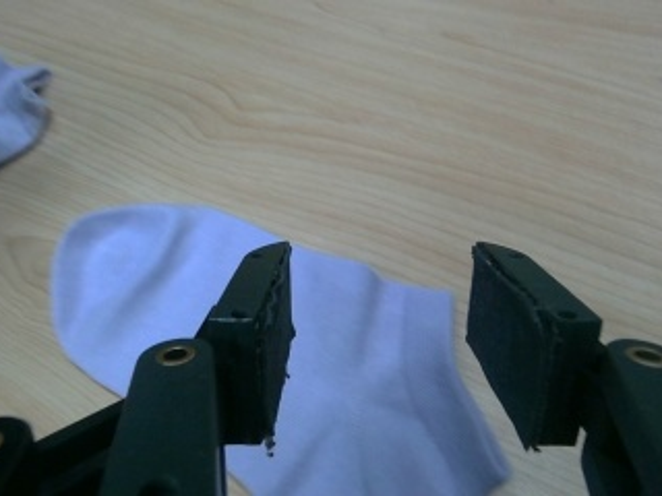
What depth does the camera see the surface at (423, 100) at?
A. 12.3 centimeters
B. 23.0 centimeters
B

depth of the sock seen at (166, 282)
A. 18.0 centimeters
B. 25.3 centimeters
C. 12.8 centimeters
A

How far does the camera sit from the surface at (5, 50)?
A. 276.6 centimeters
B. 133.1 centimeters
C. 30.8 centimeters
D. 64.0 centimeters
C

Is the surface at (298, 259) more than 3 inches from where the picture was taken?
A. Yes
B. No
A

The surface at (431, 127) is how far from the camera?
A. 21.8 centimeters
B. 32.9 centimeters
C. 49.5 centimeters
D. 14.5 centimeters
A

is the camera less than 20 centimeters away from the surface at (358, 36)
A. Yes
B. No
B

